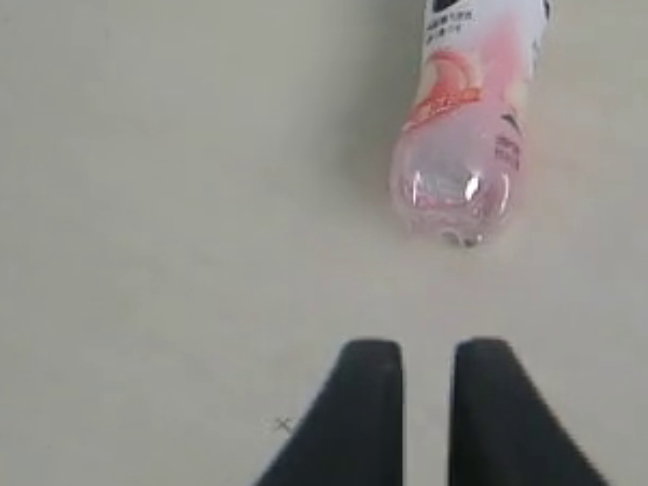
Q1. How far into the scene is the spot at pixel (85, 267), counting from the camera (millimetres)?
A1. 581 millimetres.

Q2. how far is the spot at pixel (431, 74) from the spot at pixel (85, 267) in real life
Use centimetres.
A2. That's roughly 21.1 centimetres.

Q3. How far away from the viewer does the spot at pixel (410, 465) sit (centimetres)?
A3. Roughly 9.1 centimetres.

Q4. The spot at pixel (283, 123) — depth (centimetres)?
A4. 59.3 centimetres from the camera.

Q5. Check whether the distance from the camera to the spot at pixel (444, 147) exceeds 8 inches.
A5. yes

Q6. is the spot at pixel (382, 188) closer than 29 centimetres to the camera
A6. no

